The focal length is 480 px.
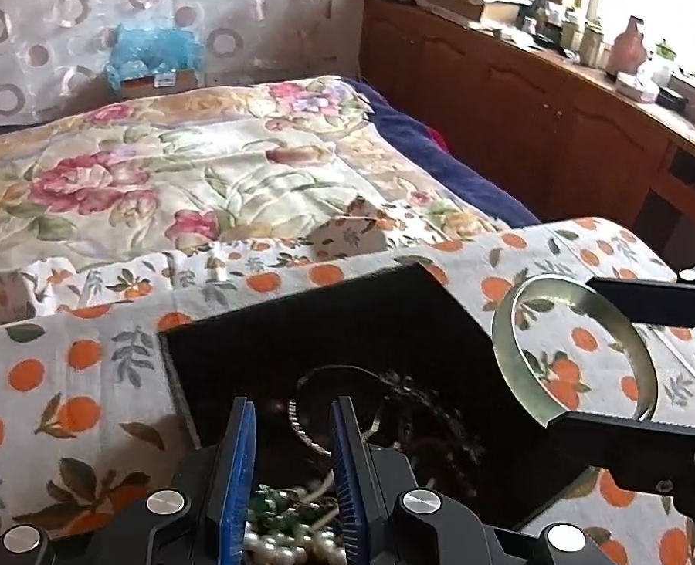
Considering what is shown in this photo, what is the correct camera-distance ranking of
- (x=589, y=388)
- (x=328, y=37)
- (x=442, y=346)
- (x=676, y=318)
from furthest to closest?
(x=328, y=37)
(x=589, y=388)
(x=442, y=346)
(x=676, y=318)

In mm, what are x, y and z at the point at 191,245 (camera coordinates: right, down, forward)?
(-250, -61, 734)

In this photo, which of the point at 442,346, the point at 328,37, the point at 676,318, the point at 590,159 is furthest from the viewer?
the point at 328,37

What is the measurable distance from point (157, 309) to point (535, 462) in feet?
0.682

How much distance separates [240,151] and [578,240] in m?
0.815

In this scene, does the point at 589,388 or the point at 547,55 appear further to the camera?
the point at 547,55

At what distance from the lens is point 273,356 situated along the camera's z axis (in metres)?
0.206

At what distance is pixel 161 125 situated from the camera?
108.3 cm

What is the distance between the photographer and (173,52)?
5.366ft

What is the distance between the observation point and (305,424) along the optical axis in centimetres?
20.2

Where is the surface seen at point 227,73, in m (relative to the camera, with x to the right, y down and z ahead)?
(-0.494, -0.900, 1.851)

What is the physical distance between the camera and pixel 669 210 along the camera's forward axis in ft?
4.071

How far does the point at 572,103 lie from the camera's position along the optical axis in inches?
49.74

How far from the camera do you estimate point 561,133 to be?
1.332m

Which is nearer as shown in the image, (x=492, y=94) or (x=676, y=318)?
(x=676, y=318)

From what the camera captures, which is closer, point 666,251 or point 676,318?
point 676,318

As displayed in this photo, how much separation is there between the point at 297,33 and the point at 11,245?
162.2 centimetres

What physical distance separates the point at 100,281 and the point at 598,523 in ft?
2.077

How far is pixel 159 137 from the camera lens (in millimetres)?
1046

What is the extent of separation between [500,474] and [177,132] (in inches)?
42.96

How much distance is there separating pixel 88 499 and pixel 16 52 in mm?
1904

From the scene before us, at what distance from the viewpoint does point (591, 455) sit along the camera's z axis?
0.386 feet

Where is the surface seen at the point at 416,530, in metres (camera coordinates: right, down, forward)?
(0.013, 0.042, 0.074)
